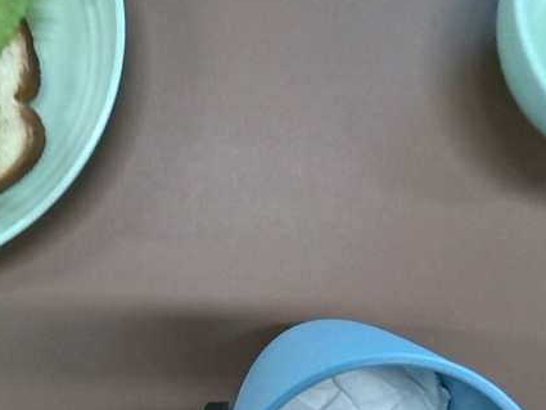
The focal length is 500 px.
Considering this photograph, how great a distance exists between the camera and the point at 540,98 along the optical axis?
189 mm

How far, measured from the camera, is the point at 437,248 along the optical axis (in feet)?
0.756

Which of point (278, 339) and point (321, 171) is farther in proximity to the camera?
point (321, 171)

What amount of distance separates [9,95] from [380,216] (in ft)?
0.549

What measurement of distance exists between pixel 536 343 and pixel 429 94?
0.127 meters

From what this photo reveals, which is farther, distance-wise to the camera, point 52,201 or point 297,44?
point 297,44

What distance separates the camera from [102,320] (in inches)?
8.52

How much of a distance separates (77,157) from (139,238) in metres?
0.045

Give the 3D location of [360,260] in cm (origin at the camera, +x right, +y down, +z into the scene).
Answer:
(4.0, 2.5, 22.7)

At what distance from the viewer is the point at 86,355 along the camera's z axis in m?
0.214

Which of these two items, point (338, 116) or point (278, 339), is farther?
point (338, 116)

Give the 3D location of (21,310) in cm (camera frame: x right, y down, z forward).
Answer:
(-11.2, 4.7, 21.4)

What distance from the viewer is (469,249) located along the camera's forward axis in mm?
231

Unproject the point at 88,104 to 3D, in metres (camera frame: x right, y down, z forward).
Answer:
(-0.077, -0.042, 0.209)

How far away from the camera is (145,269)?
0.220 meters

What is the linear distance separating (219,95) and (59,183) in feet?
0.265

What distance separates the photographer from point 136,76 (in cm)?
22.9

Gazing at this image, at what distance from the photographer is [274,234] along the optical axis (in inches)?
8.89

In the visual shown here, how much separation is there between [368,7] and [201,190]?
0.379 feet

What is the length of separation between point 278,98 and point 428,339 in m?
0.131

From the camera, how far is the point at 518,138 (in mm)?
238
